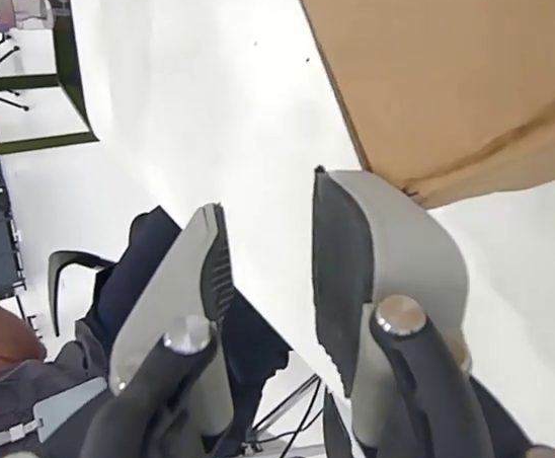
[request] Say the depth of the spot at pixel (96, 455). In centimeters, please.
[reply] That's 6.8 centimeters.
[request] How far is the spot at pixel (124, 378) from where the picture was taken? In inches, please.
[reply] About 3.2 inches from the camera.
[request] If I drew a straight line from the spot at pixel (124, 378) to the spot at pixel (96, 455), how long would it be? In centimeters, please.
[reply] Straight line: 1.6 centimeters.
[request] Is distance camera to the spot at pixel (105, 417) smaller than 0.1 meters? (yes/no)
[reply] yes
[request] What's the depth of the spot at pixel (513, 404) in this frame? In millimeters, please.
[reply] Close to 181 millimeters.
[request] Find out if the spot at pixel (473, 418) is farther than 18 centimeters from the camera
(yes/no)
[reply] no
